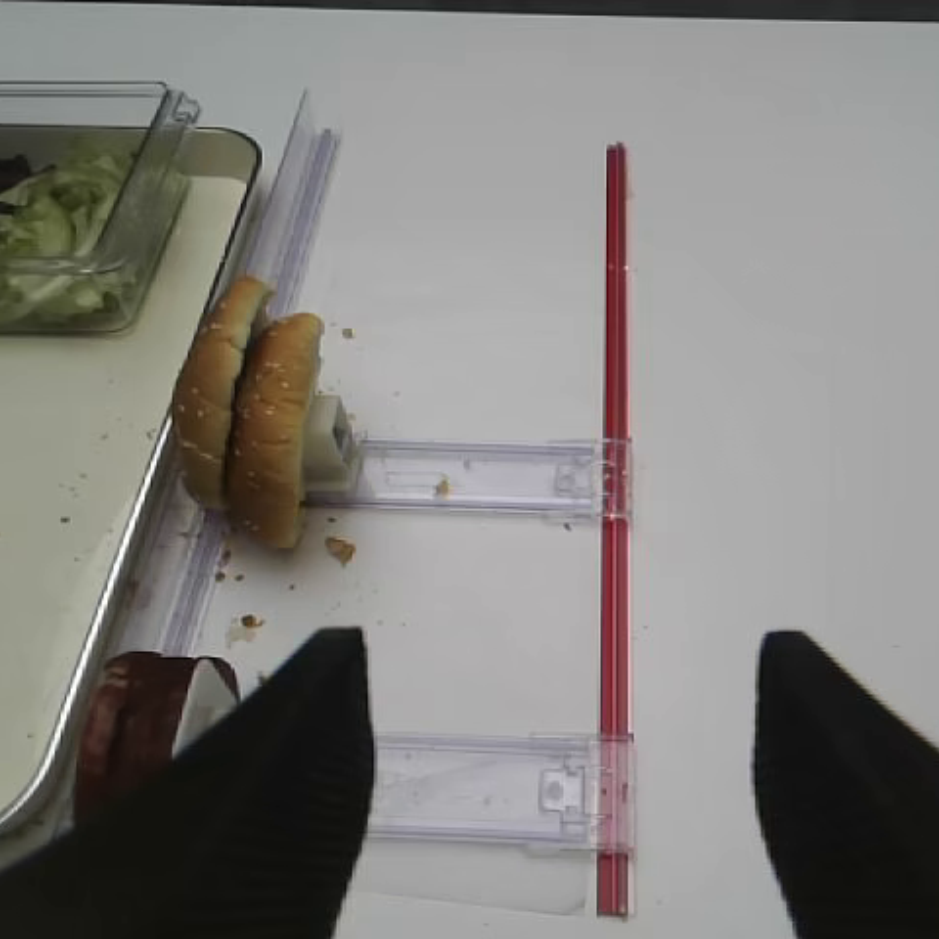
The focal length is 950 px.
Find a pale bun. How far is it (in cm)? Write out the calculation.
Position in the image: (267, 493)
Endpoints: (259, 539), (283, 319)
Apparent span = sqrt((283 - 259)^2 + (539 - 319)^2) = 221 px
Physical span ≈ 8.2 cm
Distance from the camera = focal length * physical span / apparent span = 950 * 8.2 / 221 = 35.2 cm
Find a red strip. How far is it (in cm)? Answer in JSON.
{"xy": [613, 709], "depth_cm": 34.6}
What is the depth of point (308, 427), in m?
0.36
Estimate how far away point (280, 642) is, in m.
0.36
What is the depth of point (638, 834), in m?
0.32
